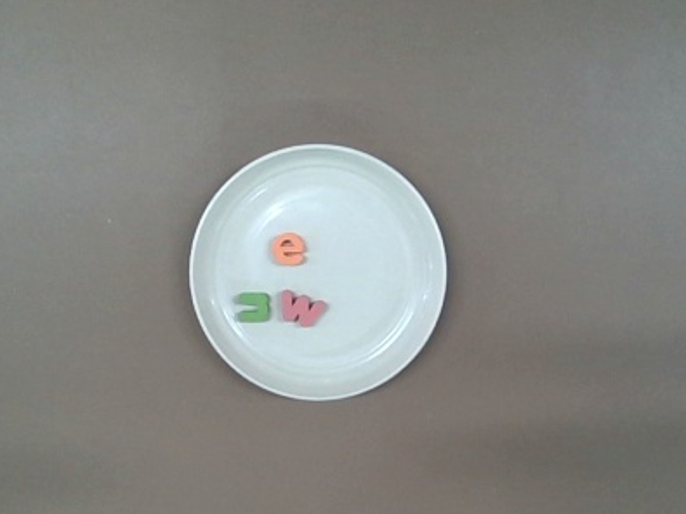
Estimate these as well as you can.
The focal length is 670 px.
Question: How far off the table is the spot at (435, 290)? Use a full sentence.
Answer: Measured up from the table, the spot at (435, 290) is at 0.8 inches.

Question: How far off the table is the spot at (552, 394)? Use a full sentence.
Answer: Measured up from the table, the spot at (552, 394) is at 0.0 inches.

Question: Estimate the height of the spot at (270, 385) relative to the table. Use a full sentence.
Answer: Measured up from the table, the spot at (270, 385) is at 0.7 inches.

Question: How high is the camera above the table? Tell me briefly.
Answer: The camera is 21.4 inches above the table.

